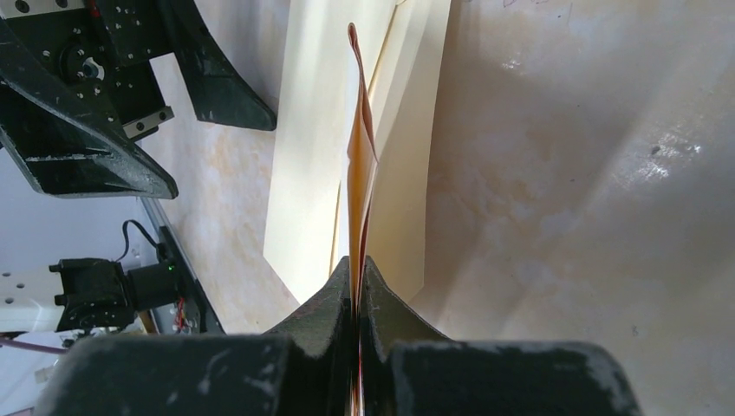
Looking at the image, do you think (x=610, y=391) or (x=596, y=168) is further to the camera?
(x=596, y=168)

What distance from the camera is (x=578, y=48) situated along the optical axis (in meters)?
0.113

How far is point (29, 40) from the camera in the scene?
0.666 feet

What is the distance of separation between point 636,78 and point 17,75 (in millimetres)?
248

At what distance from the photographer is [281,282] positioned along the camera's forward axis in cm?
30.2

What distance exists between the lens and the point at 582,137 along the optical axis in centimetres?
11.6

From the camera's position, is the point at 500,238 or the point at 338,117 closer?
the point at 500,238

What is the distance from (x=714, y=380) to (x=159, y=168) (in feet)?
0.755

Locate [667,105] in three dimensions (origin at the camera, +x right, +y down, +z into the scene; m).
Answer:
(0.080, -0.028, 0.099)

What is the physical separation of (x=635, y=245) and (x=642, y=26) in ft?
0.201

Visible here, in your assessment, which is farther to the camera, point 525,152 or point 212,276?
point 212,276

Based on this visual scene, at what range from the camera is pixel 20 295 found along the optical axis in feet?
1.343

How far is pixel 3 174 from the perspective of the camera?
612 millimetres

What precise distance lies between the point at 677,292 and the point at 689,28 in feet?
0.230

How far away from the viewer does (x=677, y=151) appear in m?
0.099

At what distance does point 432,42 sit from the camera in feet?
0.501

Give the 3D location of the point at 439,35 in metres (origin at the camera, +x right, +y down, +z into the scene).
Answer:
(0.029, -0.070, 0.150)
